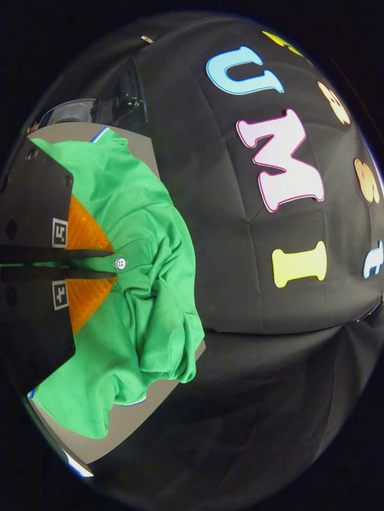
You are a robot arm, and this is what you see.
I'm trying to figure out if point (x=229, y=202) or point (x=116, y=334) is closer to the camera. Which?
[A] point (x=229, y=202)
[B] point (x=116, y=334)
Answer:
B
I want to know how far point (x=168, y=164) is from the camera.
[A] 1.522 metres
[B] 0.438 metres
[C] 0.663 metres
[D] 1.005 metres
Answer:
C
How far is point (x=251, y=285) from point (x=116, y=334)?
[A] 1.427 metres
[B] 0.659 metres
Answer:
B
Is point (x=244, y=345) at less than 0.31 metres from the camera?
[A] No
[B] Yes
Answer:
A
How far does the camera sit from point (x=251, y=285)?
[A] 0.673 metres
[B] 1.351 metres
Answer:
A
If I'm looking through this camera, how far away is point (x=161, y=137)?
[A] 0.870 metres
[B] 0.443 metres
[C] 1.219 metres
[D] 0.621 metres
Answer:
D
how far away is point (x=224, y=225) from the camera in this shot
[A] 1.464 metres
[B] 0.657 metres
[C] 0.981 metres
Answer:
B
